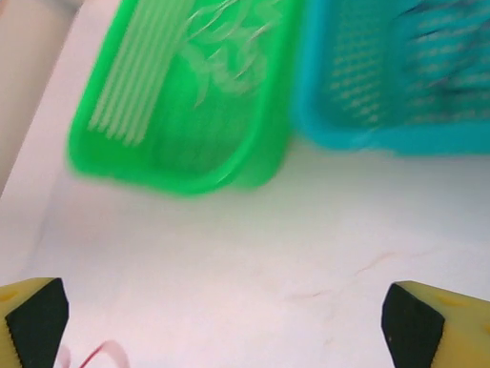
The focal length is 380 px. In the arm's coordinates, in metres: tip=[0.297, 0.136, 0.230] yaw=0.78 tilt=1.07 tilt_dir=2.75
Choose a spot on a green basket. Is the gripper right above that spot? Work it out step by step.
Green basket: pixel (184, 108)
Where the gripper would land: (403, 333)
Offset right in the picture ~ -0.202 m
Offset up in the picture ~ 0.258 m
Picture right, in the arm's axes = (cos(yaw), sin(yaw)) = (cos(0.78), sin(0.78)) = (0.711, 0.703)
Picture up, in the arm's axes = (-sin(yaw), cos(yaw)) = (-0.703, 0.711)
Move = offset right * picture right + offset up * picture up = -0.202 * (0.711, 0.703) + 0.258 * (-0.703, 0.711) = (-0.325, 0.041) m
New position = tip + move = (0.297, 0.136) + (-0.325, 0.041) = (-0.028, 0.177) m
Length of the move = sqrt((-0.325)**2 + 0.041**2) = 0.328 m
Lined up (within 0.02 m)? 0.328 >= 0.02, so no
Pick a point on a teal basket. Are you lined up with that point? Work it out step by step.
Teal basket: pixel (413, 70)
Where the gripper would land: (403, 333)
Offset right in the picture ~ 0.048 m
Offset up in the picture ~ 0.198 m
Picture right, in the arm's axes = (cos(yaw), sin(yaw)) = (cos(0.78), sin(0.78)) = (0.711, 0.703)
Picture up, in the arm's axes = (-sin(yaw), cos(yaw)) = (-0.703, 0.711)
Move = offset right * picture right + offset up * picture up = 0.048 * (0.711, 0.703) + 0.198 * (-0.703, 0.711) = (-0.105, 0.175) m
New position = tip + move = (0.297, 0.136) + (-0.105, 0.175) = (0.192, 0.311) m
Length of the move = sqrt((-0.105)**2 + 0.175**2) = 0.204 m
Lined up (within 0.02 m)? 0.204 >= 0.02, so no
